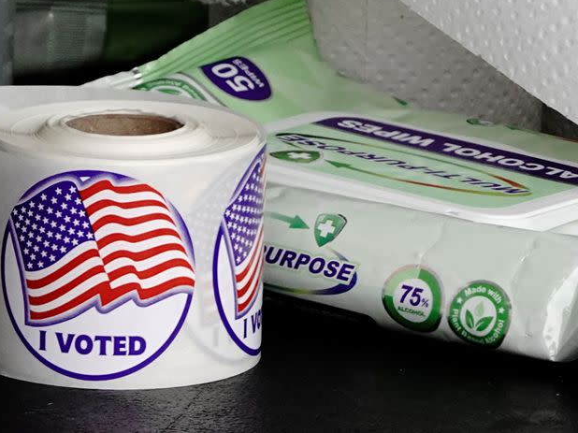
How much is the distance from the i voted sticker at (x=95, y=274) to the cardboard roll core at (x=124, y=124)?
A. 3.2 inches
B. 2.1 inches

B. 2.1 inches

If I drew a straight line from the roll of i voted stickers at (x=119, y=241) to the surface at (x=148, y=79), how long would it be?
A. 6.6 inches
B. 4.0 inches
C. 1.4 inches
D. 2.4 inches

A. 6.6 inches

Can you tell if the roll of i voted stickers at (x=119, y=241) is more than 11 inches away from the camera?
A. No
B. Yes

B. Yes

